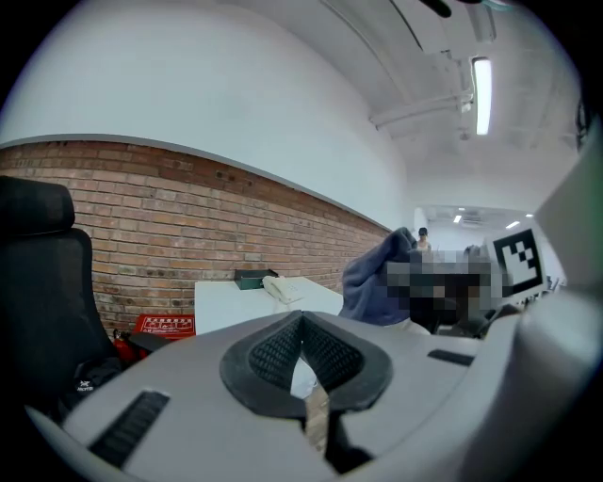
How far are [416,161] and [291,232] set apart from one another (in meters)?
3.57

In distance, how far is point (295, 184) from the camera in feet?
3.05

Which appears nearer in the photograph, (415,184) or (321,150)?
(321,150)

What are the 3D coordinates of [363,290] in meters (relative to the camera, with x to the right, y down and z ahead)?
(0.088, 0.071, 0.188)

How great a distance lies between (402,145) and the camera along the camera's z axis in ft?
7.26

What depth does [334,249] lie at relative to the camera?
142.6 cm

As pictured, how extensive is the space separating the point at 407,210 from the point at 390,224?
49.21 inches

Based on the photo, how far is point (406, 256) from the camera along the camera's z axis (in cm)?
15.8

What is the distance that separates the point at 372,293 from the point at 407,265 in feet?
0.20

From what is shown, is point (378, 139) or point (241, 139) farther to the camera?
point (378, 139)

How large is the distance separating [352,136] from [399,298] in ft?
5.55

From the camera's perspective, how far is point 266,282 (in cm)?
77.6

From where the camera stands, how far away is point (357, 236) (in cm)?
170.7

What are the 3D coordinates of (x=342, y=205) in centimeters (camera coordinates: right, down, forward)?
(38.0, -32.7, 127.2)

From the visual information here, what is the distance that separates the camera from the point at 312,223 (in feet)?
3.96

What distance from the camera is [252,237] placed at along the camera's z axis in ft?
2.94

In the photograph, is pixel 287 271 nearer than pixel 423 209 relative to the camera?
Yes
